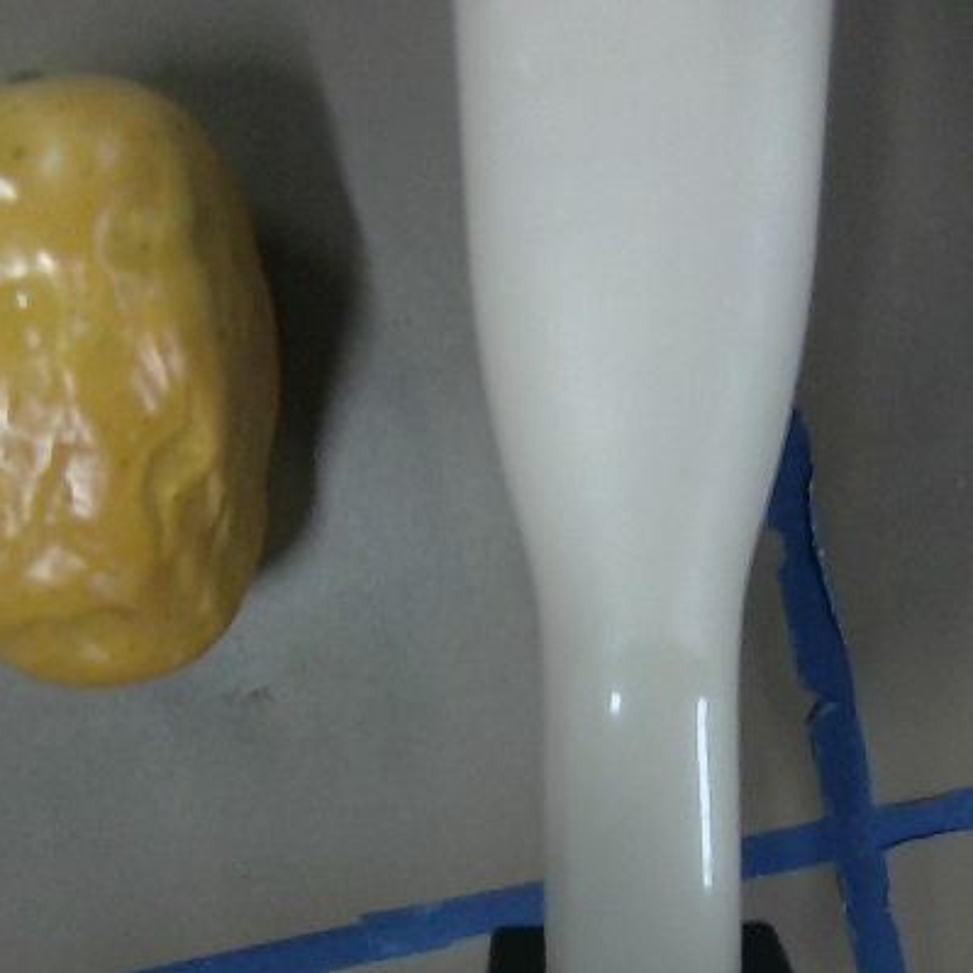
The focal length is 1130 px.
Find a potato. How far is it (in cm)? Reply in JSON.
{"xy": [59, 376], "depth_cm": 15.4}
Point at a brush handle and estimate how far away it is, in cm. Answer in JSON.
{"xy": [642, 488], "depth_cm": 12.5}
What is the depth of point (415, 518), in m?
0.208
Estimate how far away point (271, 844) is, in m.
0.228
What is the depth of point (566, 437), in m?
0.127
